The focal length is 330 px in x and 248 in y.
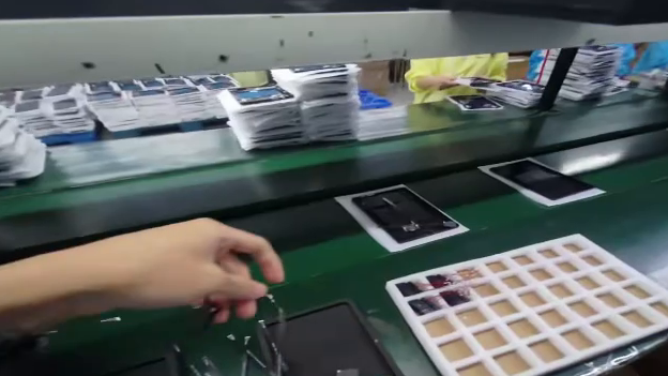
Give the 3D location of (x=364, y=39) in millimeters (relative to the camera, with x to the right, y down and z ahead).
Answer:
(34, -182, 383)

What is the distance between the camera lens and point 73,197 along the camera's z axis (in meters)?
1.037

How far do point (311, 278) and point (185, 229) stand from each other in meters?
0.413

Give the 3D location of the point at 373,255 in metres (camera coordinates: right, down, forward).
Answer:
(0.077, 0.172, 0.628)

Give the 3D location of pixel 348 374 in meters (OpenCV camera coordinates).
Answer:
(0.016, 0.317, 0.371)

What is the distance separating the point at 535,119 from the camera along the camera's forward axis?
1597mm

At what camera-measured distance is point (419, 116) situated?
1784 mm

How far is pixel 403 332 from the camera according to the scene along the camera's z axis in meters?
0.453

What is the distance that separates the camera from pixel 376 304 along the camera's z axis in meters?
0.506

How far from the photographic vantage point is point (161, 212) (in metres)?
1.113

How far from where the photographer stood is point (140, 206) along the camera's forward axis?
1.089 metres

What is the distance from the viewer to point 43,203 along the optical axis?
1.027 metres

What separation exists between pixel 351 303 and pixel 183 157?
3.032 ft

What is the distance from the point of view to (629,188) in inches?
33.03
